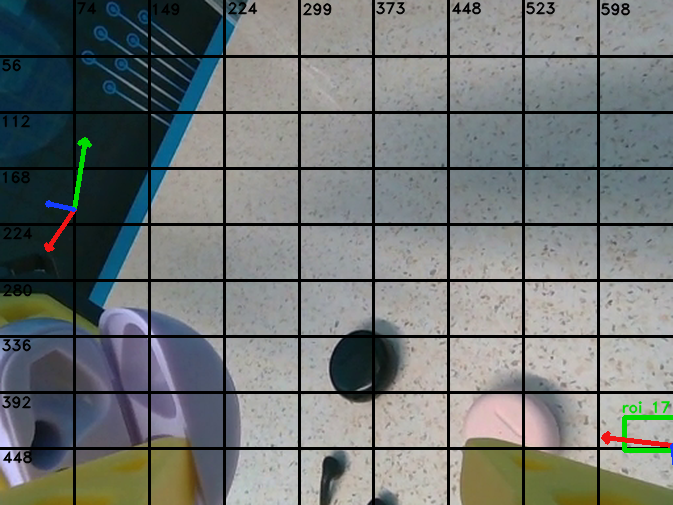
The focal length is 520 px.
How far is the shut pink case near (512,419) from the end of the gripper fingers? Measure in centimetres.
Approximately 20.1 centimeters.
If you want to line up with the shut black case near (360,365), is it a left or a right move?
Going by the photo, right.
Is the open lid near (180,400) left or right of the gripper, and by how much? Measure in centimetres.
Roughly 2.5 centimeters to the left.
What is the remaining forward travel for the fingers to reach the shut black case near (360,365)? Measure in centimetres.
Approximately 21.0 centimeters.
